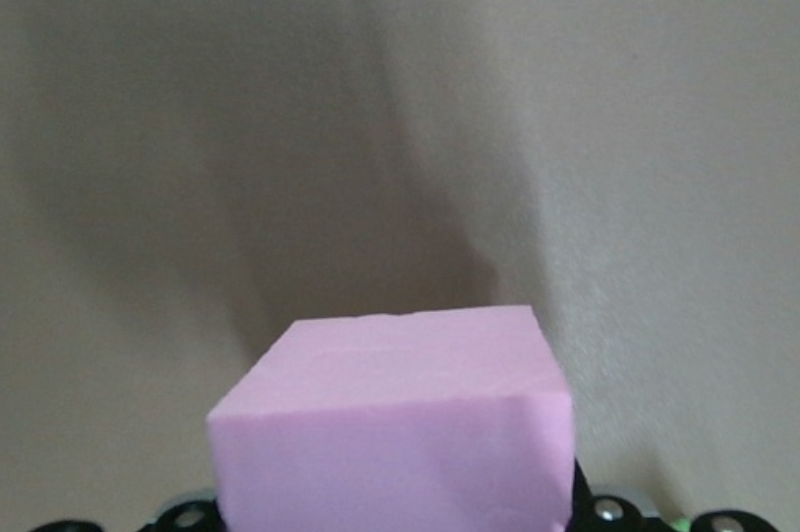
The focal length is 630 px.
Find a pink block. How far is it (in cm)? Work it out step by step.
Position in the image: (394, 449)
Endpoints: (216, 475), (574, 449)
Apparent span = √((574 − 216)² + (475 − 449)²) = 359 px
Real span ≈ 6.0 cm
Depth = focal length × real span / apparent span = 630 × 6.0 / 359 = 10.5 cm
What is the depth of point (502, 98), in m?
0.189
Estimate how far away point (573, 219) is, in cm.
19.4
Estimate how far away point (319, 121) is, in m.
0.187
